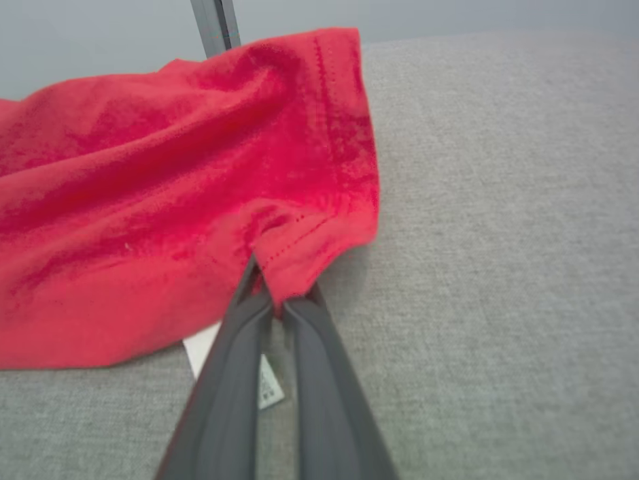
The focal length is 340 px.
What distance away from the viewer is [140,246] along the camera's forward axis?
129 mm

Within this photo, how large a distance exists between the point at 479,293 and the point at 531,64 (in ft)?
0.69

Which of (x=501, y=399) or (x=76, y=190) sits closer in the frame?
(x=501, y=399)

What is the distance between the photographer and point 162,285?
11.9 centimetres

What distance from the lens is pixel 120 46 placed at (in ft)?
1.73

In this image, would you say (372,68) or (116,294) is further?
(372,68)

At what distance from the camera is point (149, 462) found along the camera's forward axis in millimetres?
95

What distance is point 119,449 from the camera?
3.82 inches

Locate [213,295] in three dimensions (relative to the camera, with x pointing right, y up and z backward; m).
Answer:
(-0.038, -0.020, -0.116)

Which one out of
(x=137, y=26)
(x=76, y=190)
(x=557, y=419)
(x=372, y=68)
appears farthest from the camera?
(x=137, y=26)

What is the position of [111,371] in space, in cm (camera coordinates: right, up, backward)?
(-7.4, -4.7, -11.1)

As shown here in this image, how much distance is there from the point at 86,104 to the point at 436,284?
0.556 ft

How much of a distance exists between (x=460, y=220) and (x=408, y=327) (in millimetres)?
57

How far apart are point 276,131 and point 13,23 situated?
68.5 cm

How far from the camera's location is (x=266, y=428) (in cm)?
10.1

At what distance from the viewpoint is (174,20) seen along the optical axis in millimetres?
508

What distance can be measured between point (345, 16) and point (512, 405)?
59.2 centimetres

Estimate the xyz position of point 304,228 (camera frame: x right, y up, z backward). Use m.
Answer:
(-0.005, 0.004, -0.118)

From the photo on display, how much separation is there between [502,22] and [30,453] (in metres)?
0.73

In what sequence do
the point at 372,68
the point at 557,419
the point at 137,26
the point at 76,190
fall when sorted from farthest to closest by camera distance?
1. the point at 137,26
2. the point at 372,68
3. the point at 76,190
4. the point at 557,419

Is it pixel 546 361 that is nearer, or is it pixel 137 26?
pixel 546 361

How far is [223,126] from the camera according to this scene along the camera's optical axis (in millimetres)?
135

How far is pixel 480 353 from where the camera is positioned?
116mm
